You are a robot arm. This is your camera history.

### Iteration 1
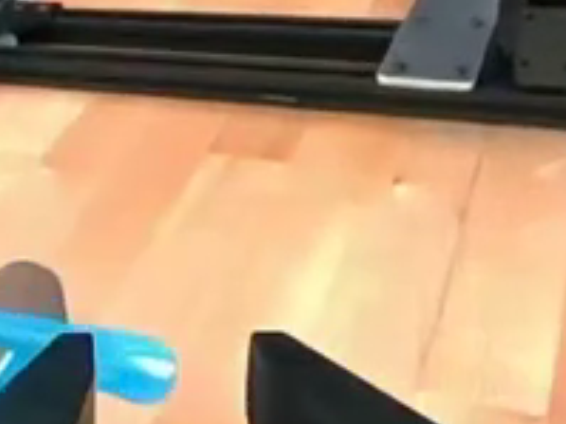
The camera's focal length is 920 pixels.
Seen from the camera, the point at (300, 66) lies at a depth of 57 cm.
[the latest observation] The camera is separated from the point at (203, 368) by 39 cm.

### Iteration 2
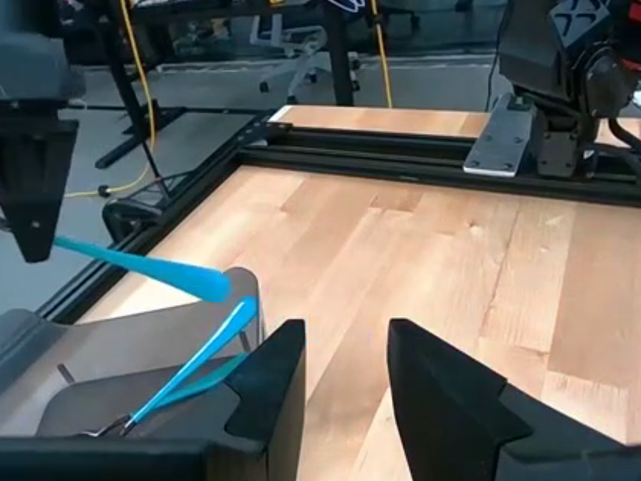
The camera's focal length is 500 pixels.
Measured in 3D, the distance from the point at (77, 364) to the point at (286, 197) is 28 cm.
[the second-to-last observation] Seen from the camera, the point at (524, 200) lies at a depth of 47 cm.
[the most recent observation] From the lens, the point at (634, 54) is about 249 cm away.

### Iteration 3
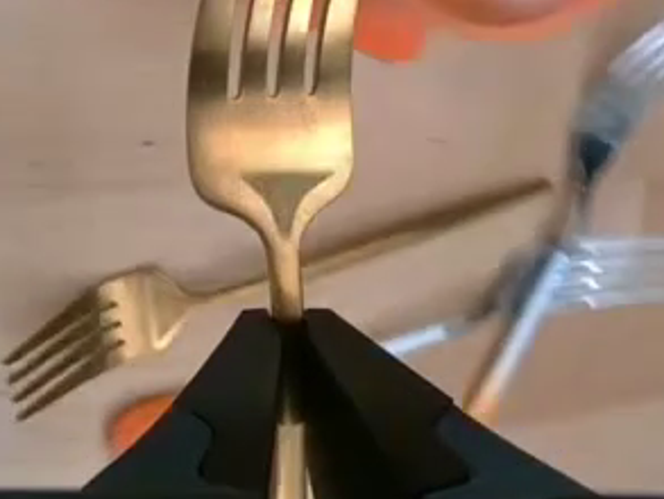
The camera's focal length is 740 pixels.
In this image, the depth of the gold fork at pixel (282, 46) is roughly 10 cm.

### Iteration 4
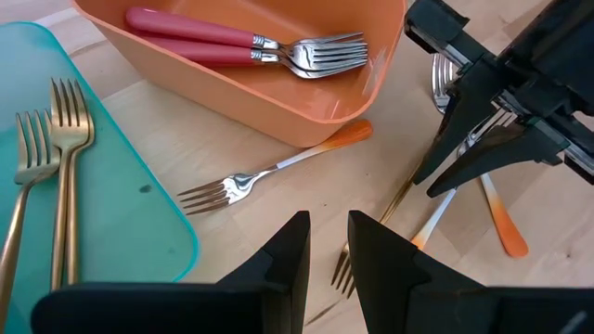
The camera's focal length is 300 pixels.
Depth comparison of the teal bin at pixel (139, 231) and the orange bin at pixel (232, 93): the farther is the teal bin.
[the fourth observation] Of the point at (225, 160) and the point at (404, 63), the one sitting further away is the point at (404, 63).
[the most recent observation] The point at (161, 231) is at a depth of 22 cm.
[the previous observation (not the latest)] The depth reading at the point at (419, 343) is 25 cm.
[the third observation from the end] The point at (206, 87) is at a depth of 337 cm.
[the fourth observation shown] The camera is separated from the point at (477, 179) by 28 cm.
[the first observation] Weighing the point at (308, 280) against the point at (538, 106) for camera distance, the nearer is the point at (308, 280).
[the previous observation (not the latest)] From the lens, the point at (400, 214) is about 23 cm away.
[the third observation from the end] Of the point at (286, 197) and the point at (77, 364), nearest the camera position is the point at (77, 364).
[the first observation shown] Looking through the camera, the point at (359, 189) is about 48 cm away.
